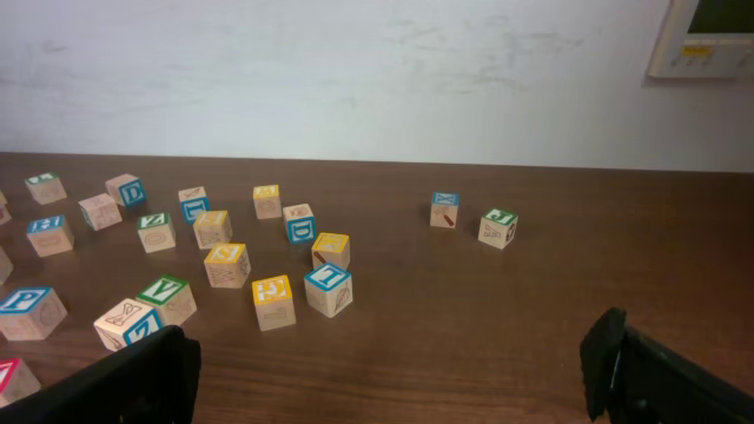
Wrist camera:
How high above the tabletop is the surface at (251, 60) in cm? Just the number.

16.0

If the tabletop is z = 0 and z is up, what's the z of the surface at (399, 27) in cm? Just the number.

20.6

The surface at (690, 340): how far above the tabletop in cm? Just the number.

0.0

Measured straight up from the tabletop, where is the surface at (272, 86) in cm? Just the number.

12.1

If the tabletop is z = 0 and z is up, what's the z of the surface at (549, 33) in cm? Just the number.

20.0

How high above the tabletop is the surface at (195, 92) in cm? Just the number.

11.1

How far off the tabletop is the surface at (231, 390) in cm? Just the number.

0.0

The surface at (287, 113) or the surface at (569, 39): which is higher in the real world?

surface at (569, 39)

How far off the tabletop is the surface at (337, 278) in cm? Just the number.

3.1

